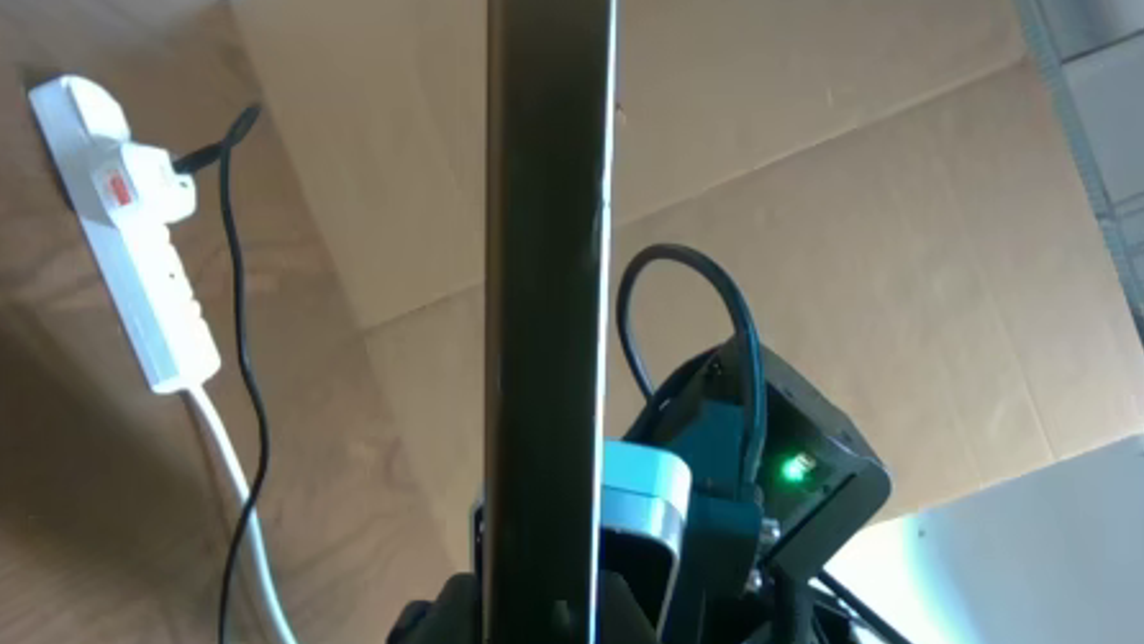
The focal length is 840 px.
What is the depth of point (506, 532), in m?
0.073
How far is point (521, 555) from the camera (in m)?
0.073
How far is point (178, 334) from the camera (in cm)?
52.8
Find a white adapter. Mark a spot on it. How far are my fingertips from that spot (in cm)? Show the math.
Where the fingertips would meet: at (526, 619), depth ≈ 9.5 cm
White adapter: at (132, 196), depth ≈ 49.5 cm
Ahead = object depth − fingertip depth = 49.5 − 9.5 = 40.0 cm
Right of the fingertips ≈ -23.9 cm
Down from the fingertips ≈ -11.0 cm
Distance = √(ahead² + right² + down²) = √(40.0² + (-23.9)² + (-11.0)²) = 47.9 cm
